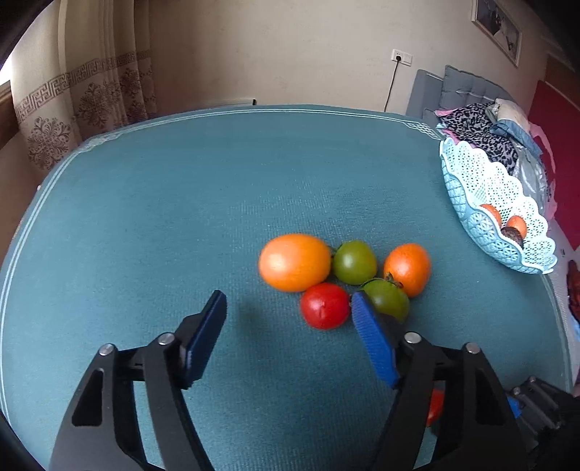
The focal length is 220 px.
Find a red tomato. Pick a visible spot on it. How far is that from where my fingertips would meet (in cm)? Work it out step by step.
Where the fingertips would meet: at (287, 296), depth ~ 13.1 cm
Red tomato: at (325, 306), depth ~ 11.5 cm
Forward = object depth - fingertip depth = 11.5 - 13.1 = -1.6 cm
Right of the fingertips ~ 2.1 cm
Down from the fingertips ~ 0.2 cm
Total distance = sqrt(forward**2 + right**2 + down**2) = sqrt((-1.6)**2 + 2.1**2 + 0.2**2) = 2.6 cm
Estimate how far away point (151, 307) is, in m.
0.123
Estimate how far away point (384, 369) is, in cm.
6.6
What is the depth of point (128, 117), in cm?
65.9
